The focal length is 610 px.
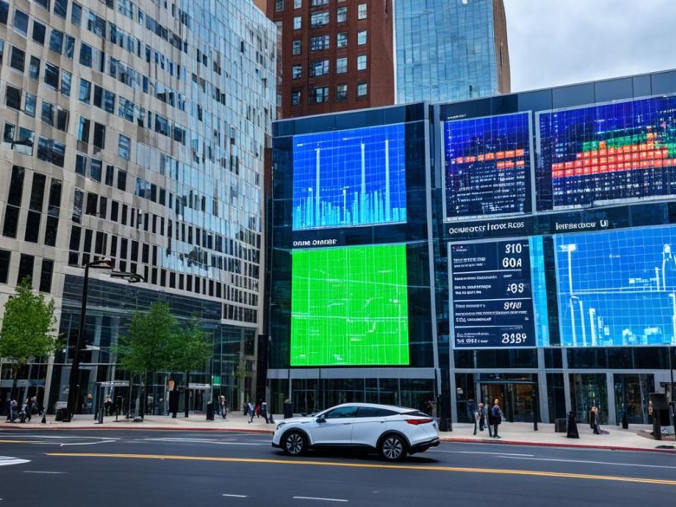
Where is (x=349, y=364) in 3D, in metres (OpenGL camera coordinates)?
(0.94, -8.64, -47.33)

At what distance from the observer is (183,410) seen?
2585 inches

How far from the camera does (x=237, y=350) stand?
79101 mm

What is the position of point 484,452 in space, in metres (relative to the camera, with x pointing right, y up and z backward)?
(5.45, -7.39, -22.26)

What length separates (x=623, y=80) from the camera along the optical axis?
4349 centimetres

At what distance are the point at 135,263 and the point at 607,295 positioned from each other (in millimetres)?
44335

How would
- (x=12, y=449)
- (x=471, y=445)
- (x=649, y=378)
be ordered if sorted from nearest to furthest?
(x=12, y=449), (x=471, y=445), (x=649, y=378)

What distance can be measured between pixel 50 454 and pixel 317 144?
3542cm

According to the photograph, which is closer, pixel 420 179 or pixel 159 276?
pixel 420 179

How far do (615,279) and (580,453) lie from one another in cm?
2189

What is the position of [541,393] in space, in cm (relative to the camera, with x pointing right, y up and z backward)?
(1455, -999, -4275)

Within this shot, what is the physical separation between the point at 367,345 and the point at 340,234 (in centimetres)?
920

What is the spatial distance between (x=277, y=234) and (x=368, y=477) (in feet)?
124

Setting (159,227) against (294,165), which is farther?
(159,227)

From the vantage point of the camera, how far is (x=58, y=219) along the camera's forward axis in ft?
176

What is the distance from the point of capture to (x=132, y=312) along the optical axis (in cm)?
5891

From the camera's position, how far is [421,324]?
46.2 m

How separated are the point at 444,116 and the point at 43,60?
34.6 meters

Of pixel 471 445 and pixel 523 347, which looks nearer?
pixel 471 445

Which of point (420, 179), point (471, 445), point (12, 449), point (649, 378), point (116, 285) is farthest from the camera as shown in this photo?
point (116, 285)

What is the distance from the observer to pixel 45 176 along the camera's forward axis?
2067 inches

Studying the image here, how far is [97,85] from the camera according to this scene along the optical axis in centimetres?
5931

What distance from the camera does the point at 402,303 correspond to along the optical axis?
46.8 meters
